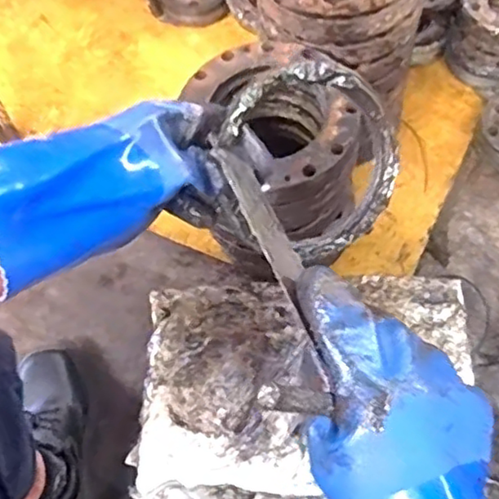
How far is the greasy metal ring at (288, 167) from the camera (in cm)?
50.4
